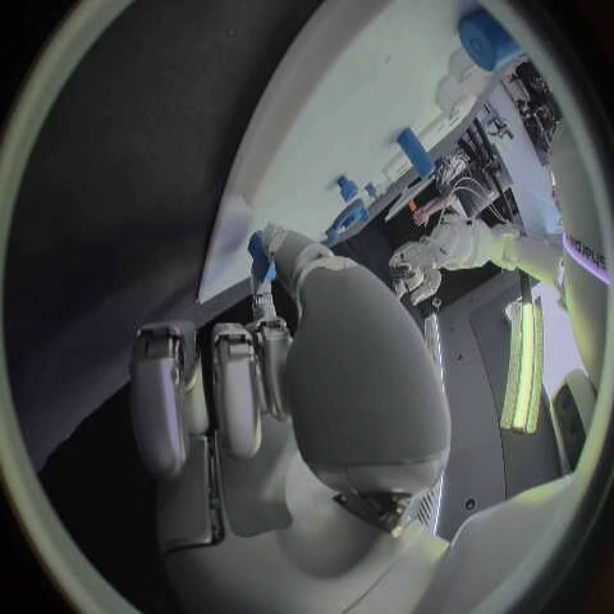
Report the depth value at the spot at pixel (348, 216). Give it in centimeters. Tell me briefly.
Answer:
Approximately 24.5 cm.
Say how far the spot at pixel (348, 216) is from the spot at pixel (353, 212). Give it in centimeters. Tell me briefly.
Answer:
I get 0.9 cm.
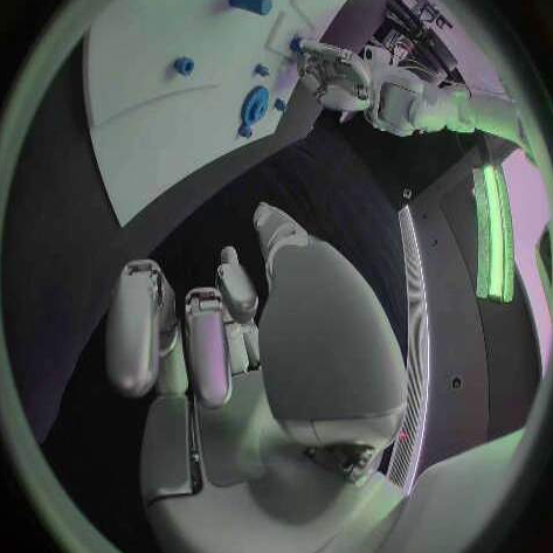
Report the depth value at the spot at pixel (241, 142). Give it in centimeters. Tell me briefly.
Answer:
Approximately 27.7 cm.
Say how far the spot at pixel (220, 129) is from the spot at pixel (149, 135). Give it in centimeters. Tell me briefly.
Answer:
I get 12.5 cm.
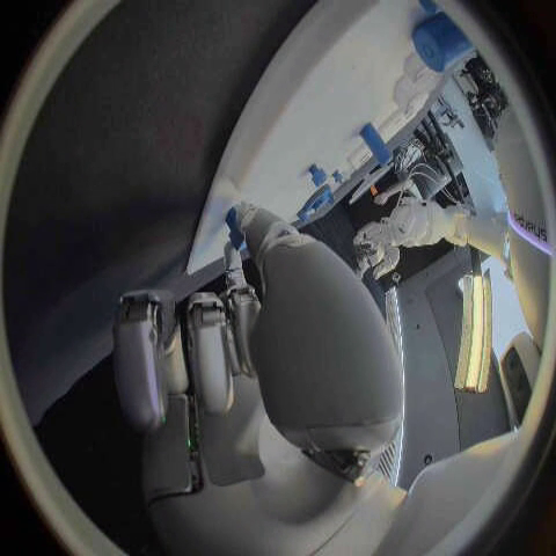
Report the depth value at the spot at pixel (221, 167). Give it in centimeters. Tell me briefly.
Answer:
Approximately 6.9 cm.
Say how far the spot at pixel (289, 191) is from the spot at pixel (212, 198). Give it in centimeters. Tell me briefly.
Answer:
I get 9.5 cm.
